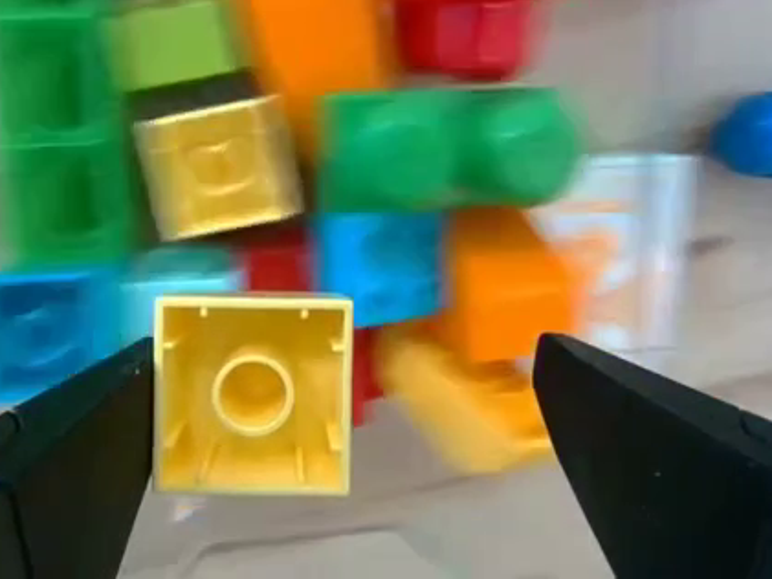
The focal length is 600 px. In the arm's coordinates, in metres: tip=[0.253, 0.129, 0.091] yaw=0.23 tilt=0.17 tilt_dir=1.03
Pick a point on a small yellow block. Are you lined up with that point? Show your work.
Small yellow block: at (252, 350)
Spot straight below the gripper: (318, 287)
Gap right in the image: about -0.018 m
Gap up in the image: about 0.004 m
Image right, in the arm's axes = (cos(yaw), sin(yaw)) = (cos(0.23), sin(0.23)) = (0.974, 0.228)
Image up, in the arm's axes = (-sin(yaw), cos(yaw)) = (-0.228, 0.974)
Move = gap right * image right + gap up * image up = -0.018 * (0.974, 0.228) + 0.004 * (-0.228, 0.974) = (-0.018, 0.000) m
New position = tip + move = (0.253, 0.129) + (-0.018, 0.000) = (0.235, 0.129) m
Distance to move = sqrt((-0.018)^2 + 0.000^2) = 0.018 m
Lined up (within 0.02 m)? 0.018 < 0.02, so yes
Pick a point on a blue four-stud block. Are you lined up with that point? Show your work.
Blue four-stud block: at (378, 248)
Spot straight below the gripper: (318, 287)
Gap right in the image: about 0.016 m
Gap up in the image: about 0.011 m
Image right, in the arm's axes = (cos(yaw), sin(yaw)) = (cos(0.23), sin(0.23)) = (0.974, 0.228)
Image up, in the arm's axes = (-sin(yaw), cos(yaw)) = (-0.228, 0.974)
Move = gap right * image right + gap up * image up = 0.016 * (0.974, 0.228) + 0.011 * (-0.228, 0.974) = (0.013, 0.014) m
New position = tip + move = (0.253, 0.129) + (0.013, 0.014) = (0.266, 0.143) m
Distance to move = sqrt(0.013^2 + 0.014^2) = 0.019 m
Lined up (within 0.02 m)? 0.019 < 0.02, so yes
